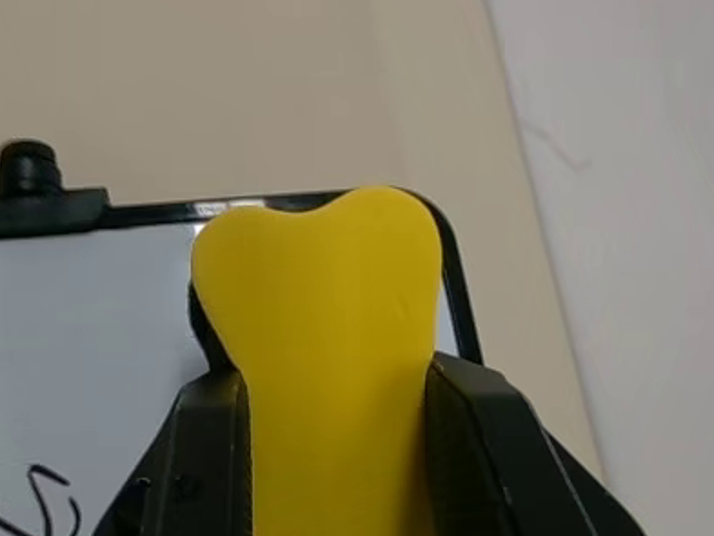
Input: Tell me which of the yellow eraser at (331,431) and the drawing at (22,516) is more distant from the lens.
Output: The drawing, it's more distant.
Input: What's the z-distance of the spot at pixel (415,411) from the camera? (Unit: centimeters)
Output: It's about 9.6 cm away.
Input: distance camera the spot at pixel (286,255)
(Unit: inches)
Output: Somewhere near 3.8 in.
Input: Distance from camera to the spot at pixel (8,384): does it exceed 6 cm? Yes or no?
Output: yes
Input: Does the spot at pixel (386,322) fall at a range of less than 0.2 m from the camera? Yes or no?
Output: yes
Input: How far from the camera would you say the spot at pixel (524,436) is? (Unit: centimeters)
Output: Its depth is about 7.5 cm.
